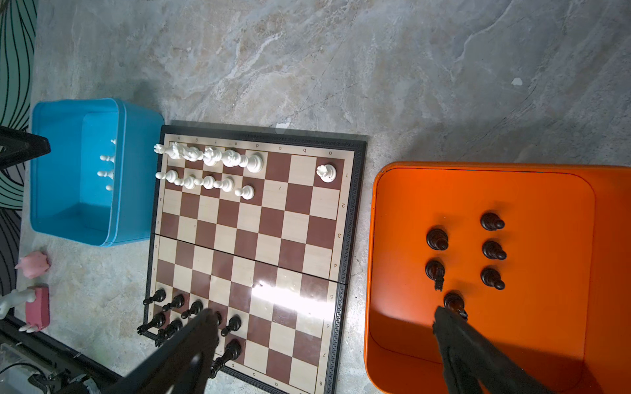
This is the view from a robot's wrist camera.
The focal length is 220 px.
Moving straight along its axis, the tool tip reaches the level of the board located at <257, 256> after 14.7 centimeters.
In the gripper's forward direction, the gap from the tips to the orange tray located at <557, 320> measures 6.4 centimeters.
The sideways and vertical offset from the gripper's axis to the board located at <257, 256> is 7.8 centimeters to the left and 9.6 centimeters down.
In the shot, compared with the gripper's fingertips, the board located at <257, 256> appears higher.
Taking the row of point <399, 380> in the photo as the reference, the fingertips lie above it.
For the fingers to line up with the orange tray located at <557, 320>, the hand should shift 20.8 centimeters to the right.
